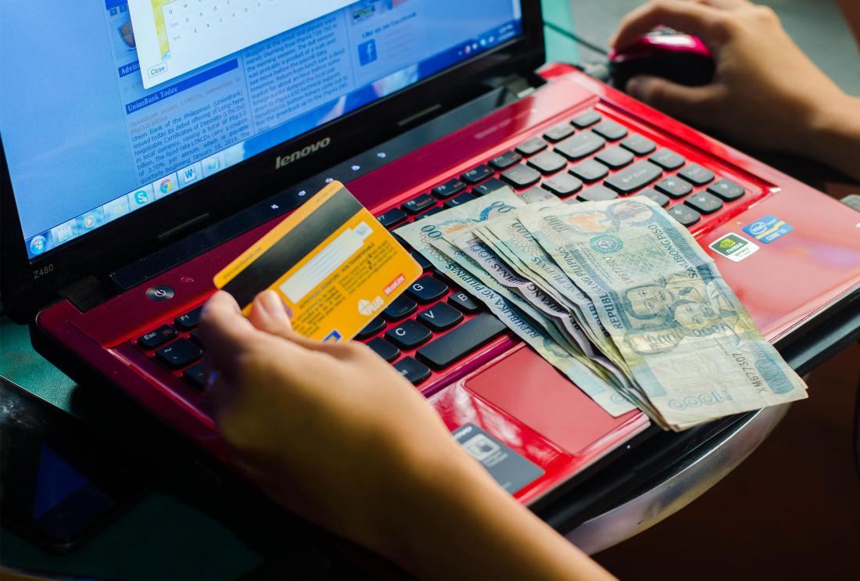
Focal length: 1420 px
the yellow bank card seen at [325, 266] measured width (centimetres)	9.0
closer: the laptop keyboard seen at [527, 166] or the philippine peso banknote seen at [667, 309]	philippine peso banknote
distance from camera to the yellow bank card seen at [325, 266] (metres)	0.634
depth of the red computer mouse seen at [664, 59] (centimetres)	88.5
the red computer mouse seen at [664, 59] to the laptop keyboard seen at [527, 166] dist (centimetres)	16.8
